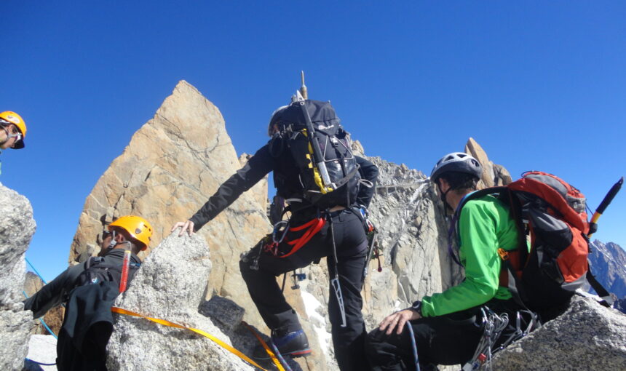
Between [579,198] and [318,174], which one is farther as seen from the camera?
[318,174]

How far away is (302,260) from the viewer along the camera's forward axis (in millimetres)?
4750

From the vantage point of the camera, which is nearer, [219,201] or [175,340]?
[175,340]

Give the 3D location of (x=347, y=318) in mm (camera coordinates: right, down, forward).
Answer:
(397, 1524, 4246)

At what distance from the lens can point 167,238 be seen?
4621 mm

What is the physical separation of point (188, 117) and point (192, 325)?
1037cm

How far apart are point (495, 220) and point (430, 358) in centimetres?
144

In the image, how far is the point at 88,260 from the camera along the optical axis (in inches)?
193

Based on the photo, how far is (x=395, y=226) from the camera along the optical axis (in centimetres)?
3425

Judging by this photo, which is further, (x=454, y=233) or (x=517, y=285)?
(x=454, y=233)

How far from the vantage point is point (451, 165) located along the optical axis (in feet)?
13.5

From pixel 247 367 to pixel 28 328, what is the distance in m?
2.78

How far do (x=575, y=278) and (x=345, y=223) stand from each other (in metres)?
2.33

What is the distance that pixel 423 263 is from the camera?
3197 centimetres

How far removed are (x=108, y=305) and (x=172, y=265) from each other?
0.89 meters

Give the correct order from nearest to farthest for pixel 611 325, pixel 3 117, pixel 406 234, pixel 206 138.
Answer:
pixel 611 325 → pixel 3 117 → pixel 206 138 → pixel 406 234

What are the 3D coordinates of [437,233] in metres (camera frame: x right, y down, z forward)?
(11.82, 4.58, 35.03)

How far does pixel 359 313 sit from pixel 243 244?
6.43m

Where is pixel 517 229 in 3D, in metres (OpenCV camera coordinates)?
(1.84, 0.40, 3.34)

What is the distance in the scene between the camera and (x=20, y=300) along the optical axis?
449 cm

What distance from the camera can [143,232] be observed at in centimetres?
590

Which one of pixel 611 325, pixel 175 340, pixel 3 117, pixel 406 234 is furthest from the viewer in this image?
pixel 406 234

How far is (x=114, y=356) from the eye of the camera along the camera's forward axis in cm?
411
